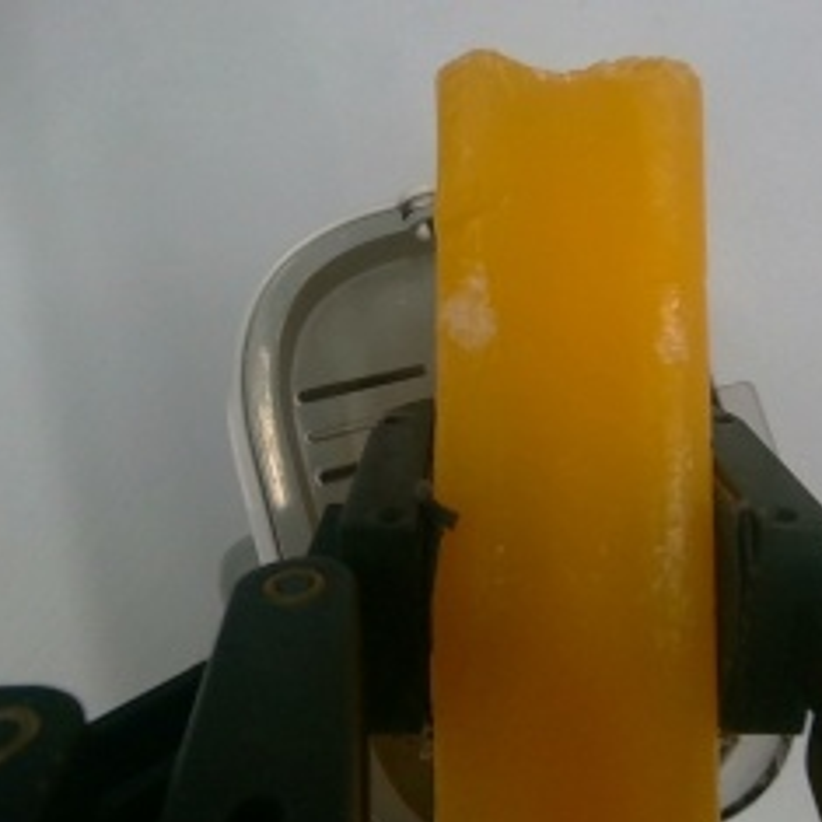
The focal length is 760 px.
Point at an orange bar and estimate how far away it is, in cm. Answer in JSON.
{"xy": [575, 603], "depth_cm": 7.9}
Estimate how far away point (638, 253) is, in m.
0.081
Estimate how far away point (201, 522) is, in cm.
18.1
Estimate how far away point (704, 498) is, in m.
0.080
